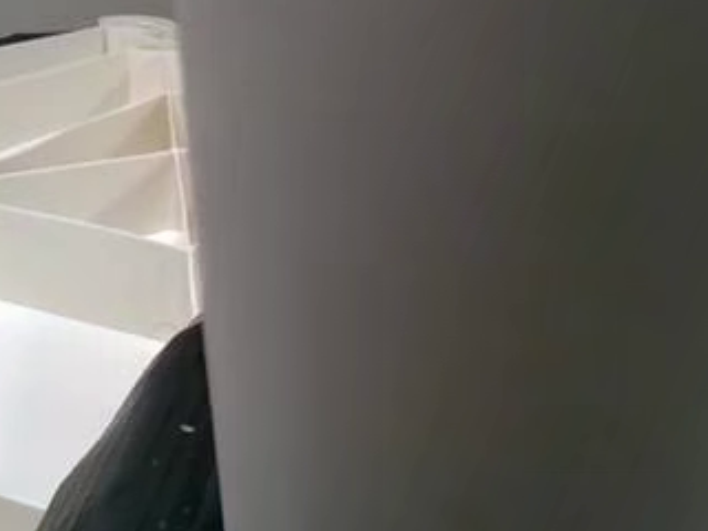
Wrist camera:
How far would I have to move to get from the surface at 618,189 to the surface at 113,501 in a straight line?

~1.6 in.

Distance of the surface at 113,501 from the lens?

~2.5 in.

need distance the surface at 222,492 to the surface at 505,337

~1.0 in.

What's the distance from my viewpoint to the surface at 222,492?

~2.5 in.

